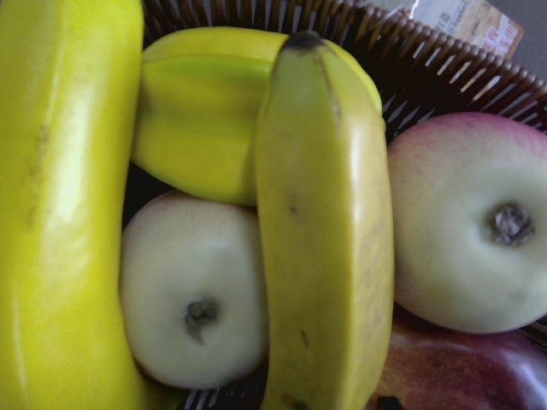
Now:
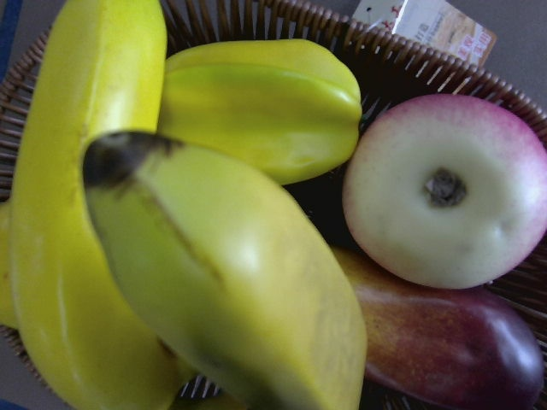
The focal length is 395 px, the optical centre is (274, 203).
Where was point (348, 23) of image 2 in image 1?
[364, 9]
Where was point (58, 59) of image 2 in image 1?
[11, 43]
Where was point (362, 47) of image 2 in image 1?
[379, 37]
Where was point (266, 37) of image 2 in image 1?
[266, 23]
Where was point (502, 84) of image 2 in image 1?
[540, 84]
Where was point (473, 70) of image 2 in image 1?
[507, 67]
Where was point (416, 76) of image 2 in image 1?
[439, 72]
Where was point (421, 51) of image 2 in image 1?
[448, 44]
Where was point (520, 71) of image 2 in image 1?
out of view
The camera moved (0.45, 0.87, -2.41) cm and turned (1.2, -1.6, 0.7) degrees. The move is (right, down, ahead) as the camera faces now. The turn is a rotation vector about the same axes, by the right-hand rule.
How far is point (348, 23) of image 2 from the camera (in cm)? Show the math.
Match in image 1: (364, 9)
Lens distortion: small
Corrected for the turn = (364, 9) rotated by (-1.2, 1.6, -0.7) degrees = (372, 17)
Parallax in x = 372 - 348 = 24 px
Pixels from centre = 372 - 274 = 98 px
Depth = (focal length * move right - pixels from centre * move ahead) / parallax = (395 * 0.45 - 98 * (-2.41)) / 24 = (177.75 - (-236.18)) / 24 = 413.93 / 24 = 17.2 cm
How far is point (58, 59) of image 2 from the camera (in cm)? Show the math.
Match in image 1: (11, 43)
Lens distortion: small
Corrected for the turn = (11, 43) rotated by (-1.2, 1.6, -0.7) degrees = (27, 58)
Parallax in x = 27 - 58 = -31 px
Pixels from centre = 27 - 274 = -247 px
Depth = (focal length * move right - pixels from centre * move ahead) / parallax = (395 * 0.45 - (-247) * (-2.41)) / (-31) = (177.75 - 595.27) / (-31) = -417.52 / (-31) = 13.5 cm
